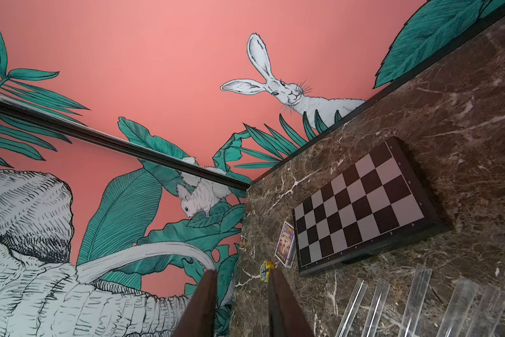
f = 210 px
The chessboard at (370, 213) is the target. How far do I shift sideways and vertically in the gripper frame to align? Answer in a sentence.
In the tool frame, pointing the fingers straight at the chessboard at (370, 213) calls for a shift of 20.7 centimetres right and 15.0 centimetres down.
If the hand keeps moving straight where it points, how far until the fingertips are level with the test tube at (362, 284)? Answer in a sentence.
The approach depth from the fingertips to the test tube at (362, 284) is about 16.2 centimetres.
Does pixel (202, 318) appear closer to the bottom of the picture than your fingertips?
Yes.
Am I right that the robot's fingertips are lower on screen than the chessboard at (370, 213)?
Yes.
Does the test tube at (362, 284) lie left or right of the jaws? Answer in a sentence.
Relative to the gripper, the test tube at (362, 284) is on the right.
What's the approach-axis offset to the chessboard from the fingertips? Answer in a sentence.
Depth-wise, along the approach, the chessboard lies in front of the fingers by 20.8 centimetres.
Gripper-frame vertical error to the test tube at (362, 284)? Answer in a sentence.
In the end effector frame, the vertical misalignment between the approach axis and the test tube at (362, 284) is 25.0 centimetres down.
